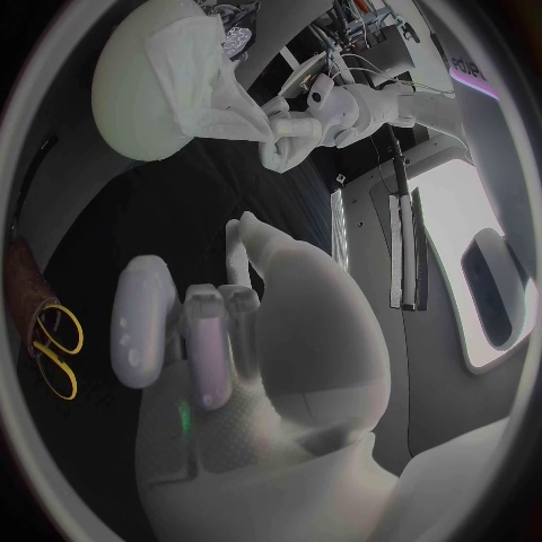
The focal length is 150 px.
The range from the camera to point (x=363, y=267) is 1.51 m.
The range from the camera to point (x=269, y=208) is 1.09 m.
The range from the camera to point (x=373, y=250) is 1.49 m.
